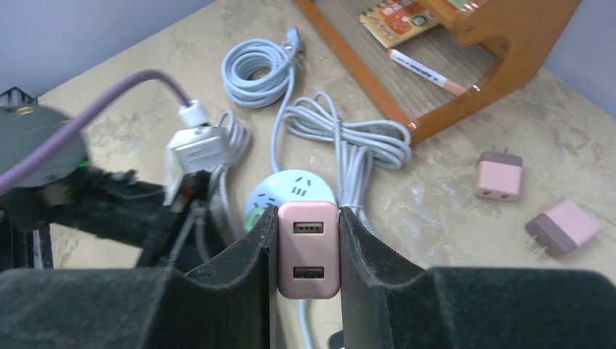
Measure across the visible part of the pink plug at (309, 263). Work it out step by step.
True size ≈ 3.7 cm
Edge pixels: (309, 201), (309, 298)
Size in the image = 298 − 201 = 97 px
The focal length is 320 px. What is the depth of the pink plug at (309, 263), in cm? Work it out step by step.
Depth = focal length × true size ÷ size in the image = 320 × 3.7 ÷ 97 = 12.2 cm
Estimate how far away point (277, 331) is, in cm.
33.4
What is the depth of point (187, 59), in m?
0.552
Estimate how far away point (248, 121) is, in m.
0.464
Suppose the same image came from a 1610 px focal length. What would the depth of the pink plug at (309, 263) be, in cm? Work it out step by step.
Depth = focal length × true size ÷ size in the image = 1610 × 3.7 ÷ 97 = 61.4 cm
